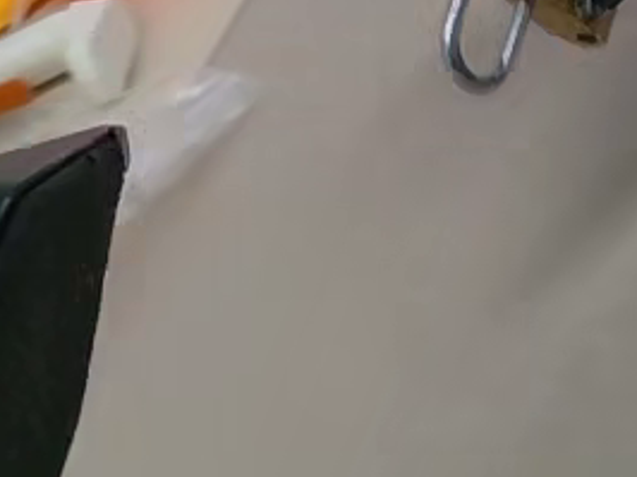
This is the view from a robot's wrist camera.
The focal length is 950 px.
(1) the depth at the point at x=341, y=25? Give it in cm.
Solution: About 36.6 centimeters
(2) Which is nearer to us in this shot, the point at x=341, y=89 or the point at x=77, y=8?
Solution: The point at x=341, y=89
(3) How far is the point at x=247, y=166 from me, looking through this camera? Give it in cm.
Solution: About 32.7 centimeters
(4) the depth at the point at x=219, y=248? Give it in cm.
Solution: About 30.6 centimeters
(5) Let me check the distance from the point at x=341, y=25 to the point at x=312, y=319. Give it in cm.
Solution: About 14.6 centimeters
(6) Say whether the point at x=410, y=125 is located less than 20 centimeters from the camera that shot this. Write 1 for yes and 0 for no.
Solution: 0
